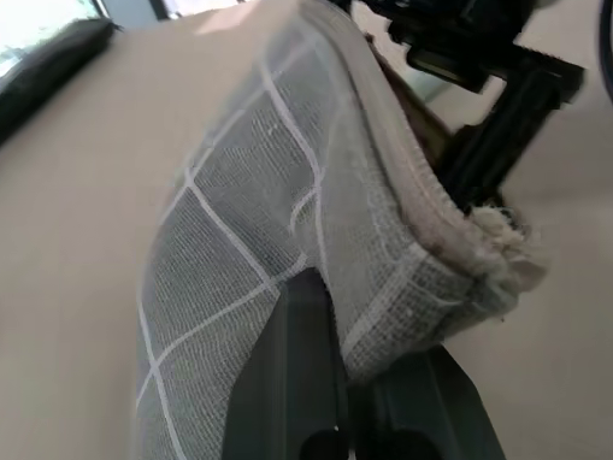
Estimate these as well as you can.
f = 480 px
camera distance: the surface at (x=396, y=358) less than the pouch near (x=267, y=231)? Yes
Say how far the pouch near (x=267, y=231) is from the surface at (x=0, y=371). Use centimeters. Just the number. 16.5
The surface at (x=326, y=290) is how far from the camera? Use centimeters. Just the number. 7.6
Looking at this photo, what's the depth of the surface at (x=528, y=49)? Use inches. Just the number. 5.1
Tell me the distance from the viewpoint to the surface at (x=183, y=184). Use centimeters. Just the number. 13.0
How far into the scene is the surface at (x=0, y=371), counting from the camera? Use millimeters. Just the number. 199
